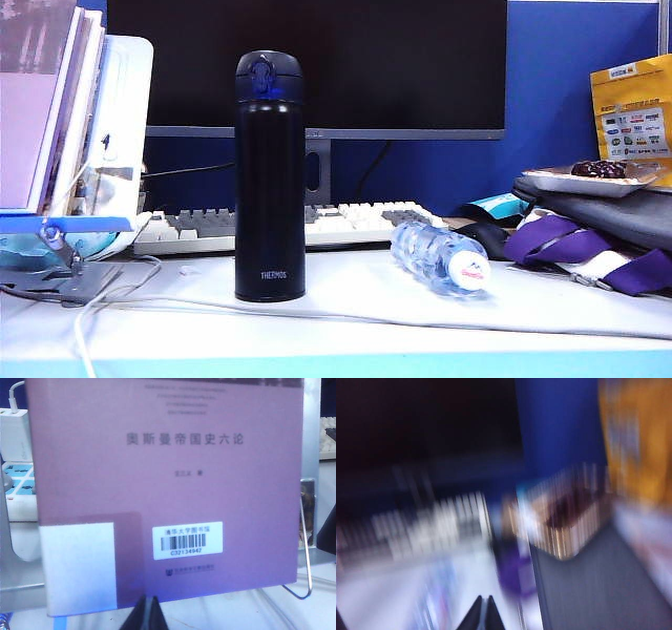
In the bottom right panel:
<question>Could you tell me how far apart the dark bag @ (598, 588) and the surface at (645, 430) really are? Use mm.</question>
<answer>368 mm</answer>
<question>Range to the dark bag @ (598, 588)? Use mm.</question>
<answer>343 mm</answer>
<question>Do you think the surface at (575, 464) or the surface at (392, 600) is closer to the camera?</question>
<answer>the surface at (392, 600)</answer>
<question>Which one is more distant from the lens: the surface at (518, 576) or the surface at (449, 586)?</question>
<answer>the surface at (449, 586)</answer>
<question>Find the distance between the surface at (645, 430) and the camera. Use mm.</question>
<answer>515 mm</answer>
<question>Camera-to-surface at (484, 552) range? Use mm.</question>
<answer>572 mm</answer>
<question>how far away is the surface at (451, 448) from the camera in this shot
Use mm.</question>
<answer>578 mm</answer>
<question>Give an estimate of the distance between the surface at (449, 586) and the surface at (392, 600). Use mm.</question>
<answer>119 mm</answer>
